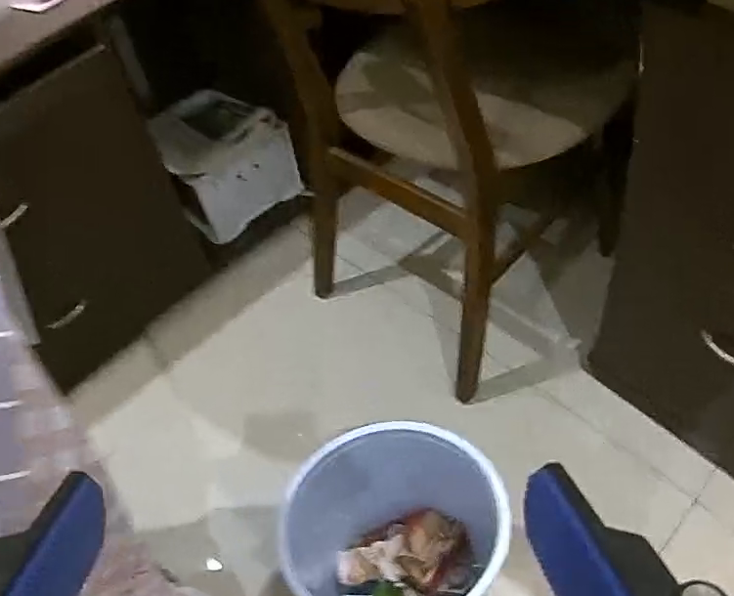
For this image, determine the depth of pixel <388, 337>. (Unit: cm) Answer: 109.8
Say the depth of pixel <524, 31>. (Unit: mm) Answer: 922
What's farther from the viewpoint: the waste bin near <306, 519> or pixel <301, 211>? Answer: pixel <301, 211>
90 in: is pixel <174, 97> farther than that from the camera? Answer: No
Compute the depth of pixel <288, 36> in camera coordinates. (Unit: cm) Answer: 78.6
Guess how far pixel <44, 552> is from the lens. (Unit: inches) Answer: 3.3
